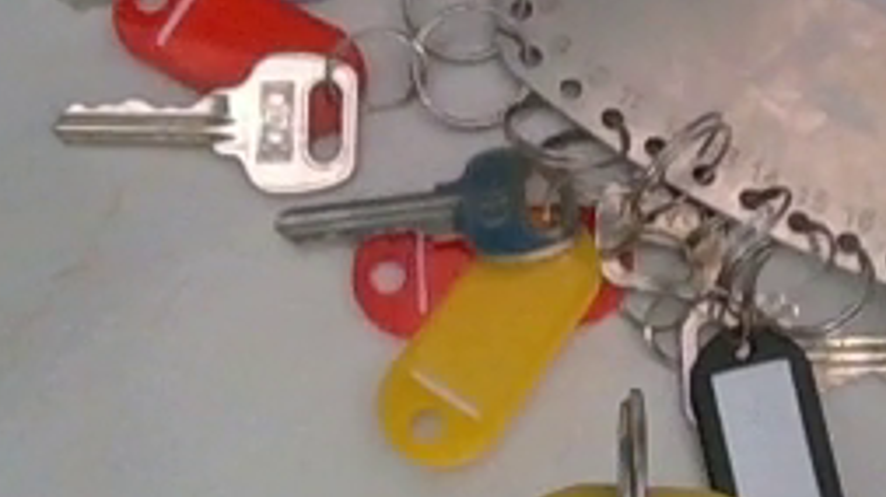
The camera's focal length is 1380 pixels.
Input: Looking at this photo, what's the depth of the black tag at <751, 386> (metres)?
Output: 0.239 metres
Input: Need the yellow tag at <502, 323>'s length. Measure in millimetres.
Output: 42 millimetres
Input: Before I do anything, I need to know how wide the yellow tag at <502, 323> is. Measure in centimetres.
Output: 2.0 centimetres
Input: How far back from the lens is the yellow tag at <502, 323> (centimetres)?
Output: 23.5 centimetres
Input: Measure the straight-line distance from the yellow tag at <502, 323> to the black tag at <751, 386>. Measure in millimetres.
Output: 45 millimetres
